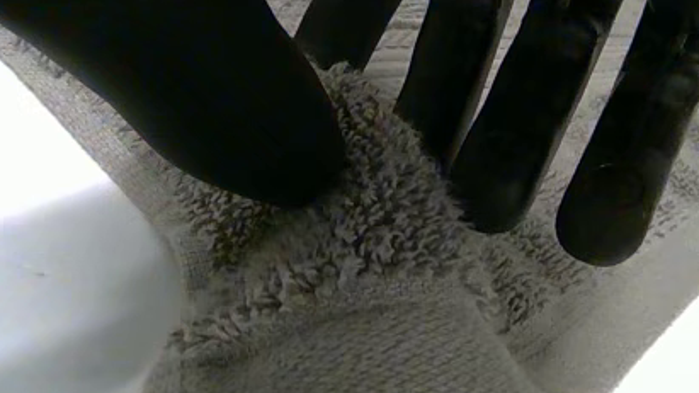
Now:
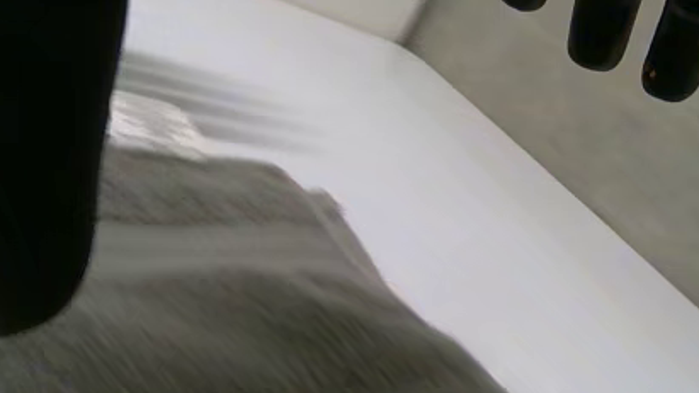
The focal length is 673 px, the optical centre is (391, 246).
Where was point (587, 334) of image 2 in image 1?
out of view
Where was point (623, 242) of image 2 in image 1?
out of view
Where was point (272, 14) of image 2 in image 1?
out of view
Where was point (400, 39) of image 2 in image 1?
out of view
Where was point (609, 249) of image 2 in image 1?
out of view
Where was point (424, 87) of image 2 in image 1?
out of view
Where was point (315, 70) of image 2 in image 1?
out of view
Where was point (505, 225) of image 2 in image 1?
out of view
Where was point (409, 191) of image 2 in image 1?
out of view
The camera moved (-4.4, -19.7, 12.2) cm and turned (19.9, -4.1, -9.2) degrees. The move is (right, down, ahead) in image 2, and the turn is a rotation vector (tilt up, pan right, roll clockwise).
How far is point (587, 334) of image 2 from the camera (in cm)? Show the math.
Match in image 1: out of view, so can't triangulate
Depth by eye ≈ 45.4 cm
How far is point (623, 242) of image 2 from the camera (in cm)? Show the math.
Match in image 1: out of view, so can't triangulate
Depth by eye ≈ 69.5 cm
